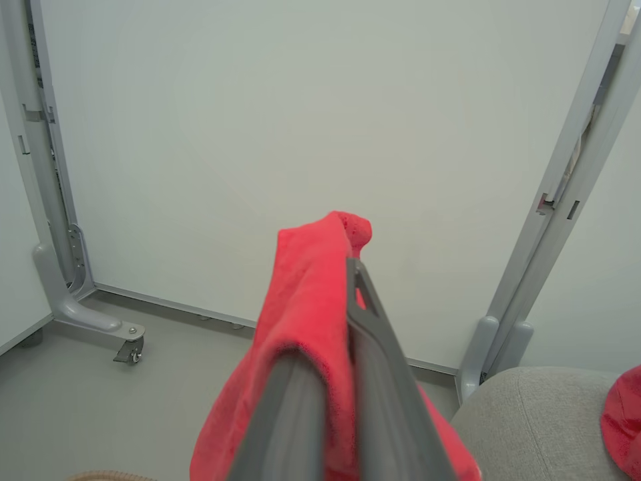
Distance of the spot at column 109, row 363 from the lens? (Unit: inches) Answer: Somewhere near 29.4 inches.
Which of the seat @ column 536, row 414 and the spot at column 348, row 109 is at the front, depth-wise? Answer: The nearer one is the seat @ column 536, row 414.
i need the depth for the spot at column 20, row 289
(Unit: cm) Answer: The spot at column 20, row 289 sits about 66.6 centimetres away.
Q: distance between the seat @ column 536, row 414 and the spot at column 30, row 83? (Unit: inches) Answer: I'd say 39.1 inches.
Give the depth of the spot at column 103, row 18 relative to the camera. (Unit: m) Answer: The camera is 0.606 metres from the spot at column 103, row 18.
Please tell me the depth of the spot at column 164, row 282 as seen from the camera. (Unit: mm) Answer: It's roughly 827 millimetres from the lens.
